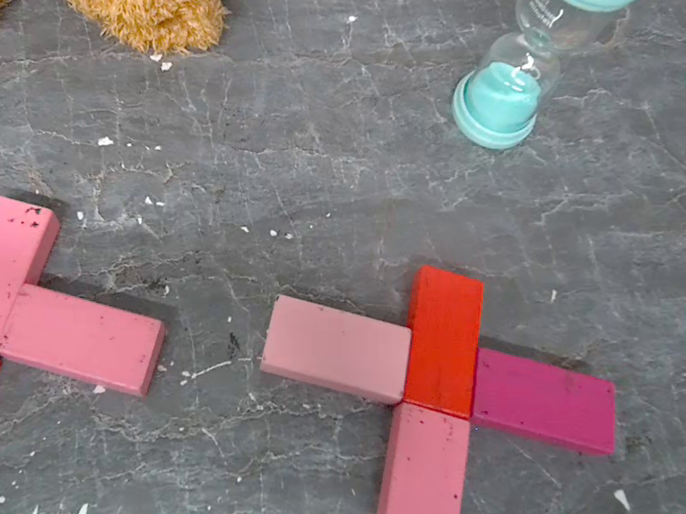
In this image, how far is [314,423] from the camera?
23.9 cm

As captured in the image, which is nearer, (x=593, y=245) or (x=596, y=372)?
(x=596, y=372)

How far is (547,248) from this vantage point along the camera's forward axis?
291 mm

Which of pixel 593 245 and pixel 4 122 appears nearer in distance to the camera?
pixel 4 122

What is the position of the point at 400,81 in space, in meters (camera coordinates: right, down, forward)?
(0.029, -0.088, 0.312)

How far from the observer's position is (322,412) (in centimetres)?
24.2

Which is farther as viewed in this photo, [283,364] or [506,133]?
[506,133]

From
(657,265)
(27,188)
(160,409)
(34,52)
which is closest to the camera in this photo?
(160,409)

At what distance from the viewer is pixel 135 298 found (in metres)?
0.244

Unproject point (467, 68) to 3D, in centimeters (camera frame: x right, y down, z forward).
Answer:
(6.6, -9.6, 32.4)

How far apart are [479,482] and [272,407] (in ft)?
0.301

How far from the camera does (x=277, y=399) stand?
240mm

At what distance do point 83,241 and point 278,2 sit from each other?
16.5cm

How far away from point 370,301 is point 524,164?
0.111m

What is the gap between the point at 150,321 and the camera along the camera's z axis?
0.228m

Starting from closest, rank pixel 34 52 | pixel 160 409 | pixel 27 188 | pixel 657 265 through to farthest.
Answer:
pixel 160 409, pixel 27 188, pixel 34 52, pixel 657 265

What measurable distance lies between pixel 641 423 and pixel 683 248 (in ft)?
0.297

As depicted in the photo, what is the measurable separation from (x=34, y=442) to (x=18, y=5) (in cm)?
21.1

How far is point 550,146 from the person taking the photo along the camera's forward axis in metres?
0.314

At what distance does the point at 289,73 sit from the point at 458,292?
0.456 feet

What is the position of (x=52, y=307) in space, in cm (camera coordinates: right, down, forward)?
(-12.0, 1.9, 22.2)

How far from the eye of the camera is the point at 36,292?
0.223 m

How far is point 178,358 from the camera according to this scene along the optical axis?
0.783 ft
